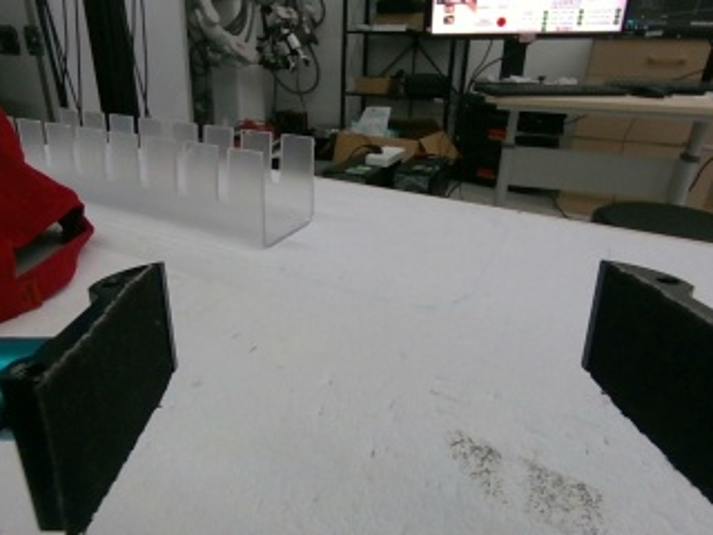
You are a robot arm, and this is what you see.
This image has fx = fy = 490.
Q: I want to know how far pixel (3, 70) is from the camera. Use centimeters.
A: 193.6 centimetres
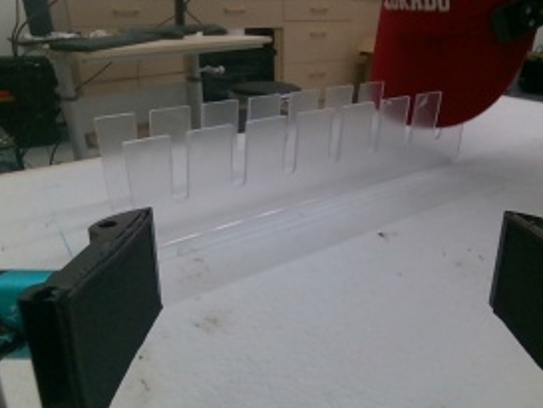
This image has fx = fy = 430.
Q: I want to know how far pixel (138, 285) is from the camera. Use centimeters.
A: 8.8 centimetres
